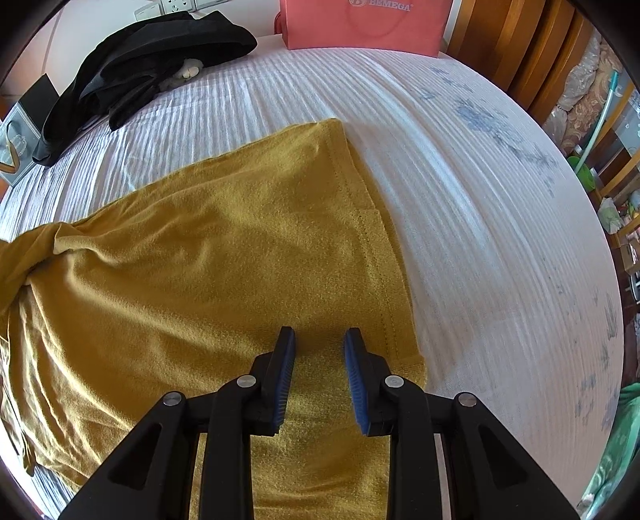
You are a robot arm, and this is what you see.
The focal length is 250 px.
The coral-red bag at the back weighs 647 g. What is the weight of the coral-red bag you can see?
647 g
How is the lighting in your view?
Bright, with soft glare on the cloth
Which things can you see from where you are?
I can see a yellow garment, a black cloth, a coral-red bag, a pale striped cover, a power socket, wooden slats and my gripper jaws.
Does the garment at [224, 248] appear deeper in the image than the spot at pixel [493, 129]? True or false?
false
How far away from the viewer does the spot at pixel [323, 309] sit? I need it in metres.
roughly 0.124 m
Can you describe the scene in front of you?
A mustard-yellow garment lies spread on a bed or table covered with a pale striped cloth, with my two dark gripper jaws over it. Behind it are a bunched-up black cloth and a coral-red bag, with a power socket at the top edge. Wooden slats and assorted clutter are visible off to the right.
